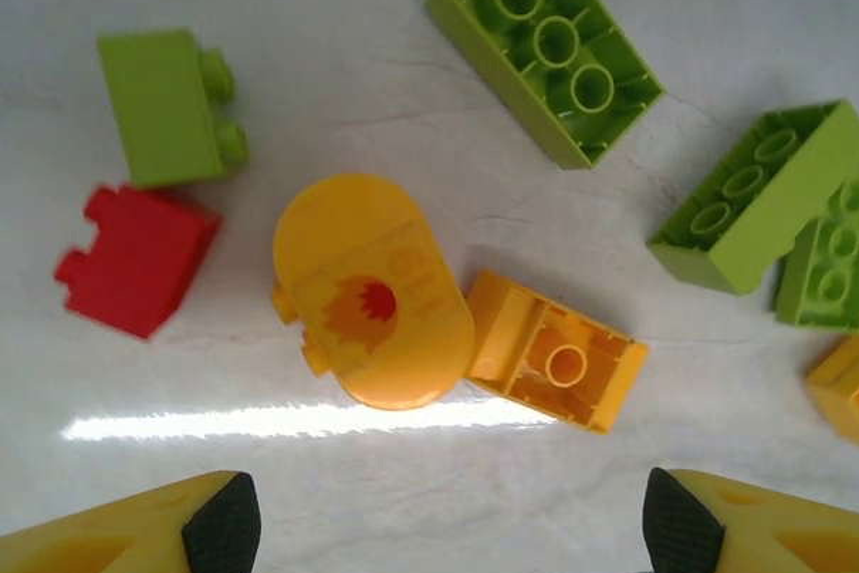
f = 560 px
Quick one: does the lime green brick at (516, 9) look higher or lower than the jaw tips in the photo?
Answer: The lime green brick at (516, 9) is higher in the photo.
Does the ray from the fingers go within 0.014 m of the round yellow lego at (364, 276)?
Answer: No
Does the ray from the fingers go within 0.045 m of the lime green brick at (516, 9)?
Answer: No
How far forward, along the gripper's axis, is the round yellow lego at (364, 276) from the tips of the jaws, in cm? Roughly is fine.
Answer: 6 cm in the pointing direction.
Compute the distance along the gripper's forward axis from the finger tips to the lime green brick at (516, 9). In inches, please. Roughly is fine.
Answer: 4 in from the fingertips.
